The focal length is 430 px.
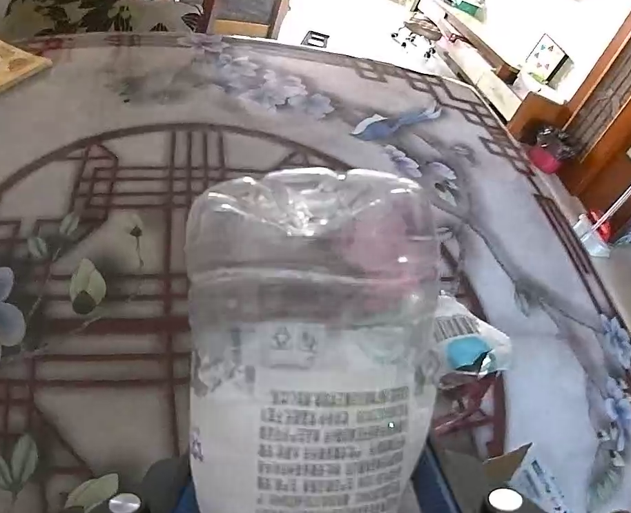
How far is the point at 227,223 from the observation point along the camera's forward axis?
8.0 centimetres

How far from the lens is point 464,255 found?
37.0 centimetres

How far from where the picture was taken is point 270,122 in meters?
0.42

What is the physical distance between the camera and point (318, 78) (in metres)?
0.52

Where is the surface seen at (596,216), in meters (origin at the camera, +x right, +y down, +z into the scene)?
(1.570, -0.276, 2.006)

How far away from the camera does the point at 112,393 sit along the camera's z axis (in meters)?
0.21

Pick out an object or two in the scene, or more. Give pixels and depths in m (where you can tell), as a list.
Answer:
- round patterned table (58,377): 0.205 m
- clear plastic bottle (306,404)

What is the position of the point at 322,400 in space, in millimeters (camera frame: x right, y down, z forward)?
(1, 26, 73)

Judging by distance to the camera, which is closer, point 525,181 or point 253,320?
point 253,320

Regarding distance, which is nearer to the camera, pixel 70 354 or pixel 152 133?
pixel 70 354

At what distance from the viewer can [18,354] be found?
0.670 ft

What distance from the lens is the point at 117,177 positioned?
0.31 m

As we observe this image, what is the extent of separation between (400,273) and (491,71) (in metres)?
3.07

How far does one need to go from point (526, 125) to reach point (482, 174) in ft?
7.91

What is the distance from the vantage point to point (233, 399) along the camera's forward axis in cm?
7.4

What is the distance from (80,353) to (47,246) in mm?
91

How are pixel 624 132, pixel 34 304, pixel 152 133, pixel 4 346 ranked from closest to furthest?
1. pixel 4 346
2. pixel 34 304
3. pixel 152 133
4. pixel 624 132

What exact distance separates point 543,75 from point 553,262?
2.81 m
